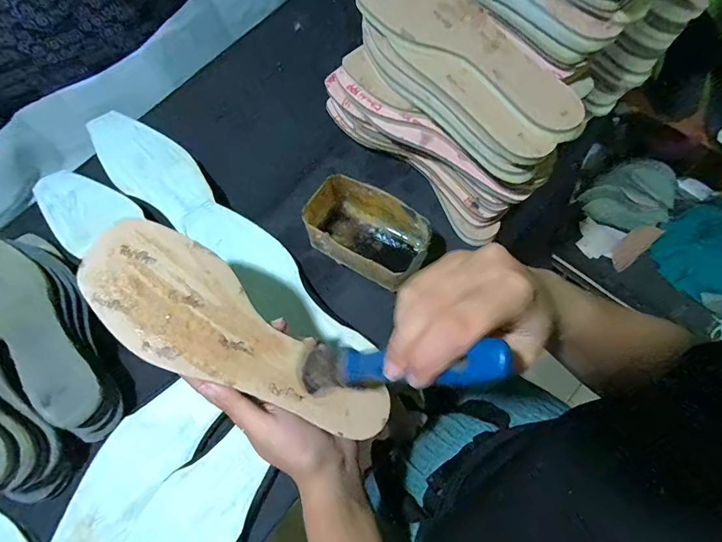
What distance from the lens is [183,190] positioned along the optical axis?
0.485 m

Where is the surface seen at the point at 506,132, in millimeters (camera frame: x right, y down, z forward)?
(124, -118, 344)

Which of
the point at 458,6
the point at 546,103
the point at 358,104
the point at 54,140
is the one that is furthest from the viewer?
the point at 54,140

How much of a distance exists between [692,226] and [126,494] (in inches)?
36.69

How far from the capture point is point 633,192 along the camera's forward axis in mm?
711

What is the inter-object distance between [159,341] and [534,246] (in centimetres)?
67.6

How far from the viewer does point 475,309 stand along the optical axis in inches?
7.26

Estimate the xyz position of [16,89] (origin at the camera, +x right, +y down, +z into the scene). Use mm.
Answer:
(-485, -256, 568)

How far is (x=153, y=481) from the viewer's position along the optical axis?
1.224 ft

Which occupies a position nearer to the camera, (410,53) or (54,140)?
(410,53)

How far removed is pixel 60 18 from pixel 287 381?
0.597 meters

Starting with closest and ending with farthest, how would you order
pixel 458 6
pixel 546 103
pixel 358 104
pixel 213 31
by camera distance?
1. pixel 546 103
2. pixel 458 6
3. pixel 358 104
4. pixel 213 31

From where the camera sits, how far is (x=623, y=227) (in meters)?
0.736

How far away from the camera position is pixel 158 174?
492 millimetres

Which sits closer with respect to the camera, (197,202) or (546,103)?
(546,103)

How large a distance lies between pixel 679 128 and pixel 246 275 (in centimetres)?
60.6

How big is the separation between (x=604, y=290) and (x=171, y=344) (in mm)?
722

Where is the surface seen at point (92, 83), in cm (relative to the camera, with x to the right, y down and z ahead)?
(-45.6, -31.8, 68.4)

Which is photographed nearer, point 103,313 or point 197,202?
point 103,313

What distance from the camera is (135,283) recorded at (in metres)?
0.284

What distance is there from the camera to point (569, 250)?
2.411 ft

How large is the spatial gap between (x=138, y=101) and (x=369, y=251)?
58.1cm

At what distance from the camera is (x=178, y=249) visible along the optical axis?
297mm
